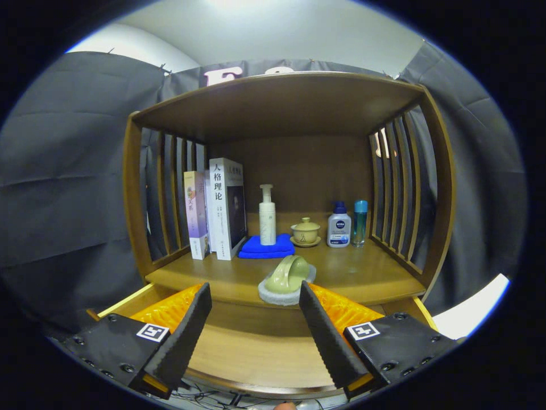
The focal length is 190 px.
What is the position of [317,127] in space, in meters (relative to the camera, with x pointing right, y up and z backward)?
(0.127, 0.246, -0.469)

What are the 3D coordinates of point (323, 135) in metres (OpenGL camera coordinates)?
(0.161, 0.252, -0.537)

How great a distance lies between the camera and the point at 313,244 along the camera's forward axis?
0.493 meters

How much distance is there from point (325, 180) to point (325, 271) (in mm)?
325

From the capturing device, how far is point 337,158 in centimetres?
54.8

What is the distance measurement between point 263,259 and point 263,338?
0.692 ft

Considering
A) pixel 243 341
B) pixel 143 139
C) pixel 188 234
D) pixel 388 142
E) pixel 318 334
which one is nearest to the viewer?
pixel 318 334

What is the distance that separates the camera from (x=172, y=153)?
0.412 meters

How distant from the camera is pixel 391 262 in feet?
1.134

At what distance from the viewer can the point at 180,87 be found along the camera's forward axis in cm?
91.2

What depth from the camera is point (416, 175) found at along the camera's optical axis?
0.267 m

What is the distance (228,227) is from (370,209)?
0.432 metres

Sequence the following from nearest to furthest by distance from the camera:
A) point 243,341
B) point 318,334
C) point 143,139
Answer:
point 318,334
point 243,341
point 143,139

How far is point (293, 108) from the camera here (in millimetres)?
343

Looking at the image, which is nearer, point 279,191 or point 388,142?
point 388,142

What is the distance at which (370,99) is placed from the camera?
0.860 feet

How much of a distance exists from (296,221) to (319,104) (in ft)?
1.305

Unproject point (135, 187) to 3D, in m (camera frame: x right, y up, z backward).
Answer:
(-0.261, 0.042, -0.284)

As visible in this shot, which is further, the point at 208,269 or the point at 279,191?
the point at 279,191

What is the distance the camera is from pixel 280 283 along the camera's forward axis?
0.249 metres

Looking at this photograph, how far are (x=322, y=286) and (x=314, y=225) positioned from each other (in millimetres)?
240

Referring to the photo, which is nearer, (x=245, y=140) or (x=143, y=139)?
(x=245, y=140)

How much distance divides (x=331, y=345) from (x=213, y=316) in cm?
38.2
